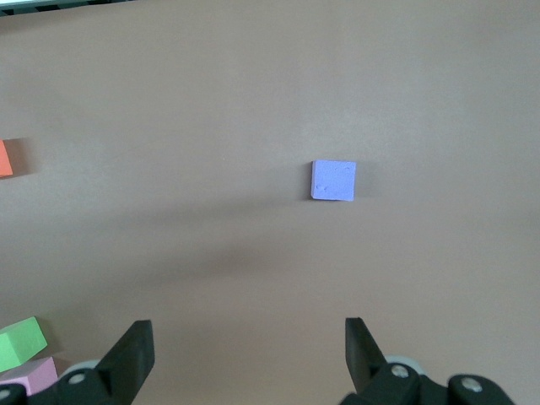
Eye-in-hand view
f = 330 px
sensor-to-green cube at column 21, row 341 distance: 0.555 m
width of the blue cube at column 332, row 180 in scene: 0.062 m
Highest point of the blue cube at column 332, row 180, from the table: 0.062 m
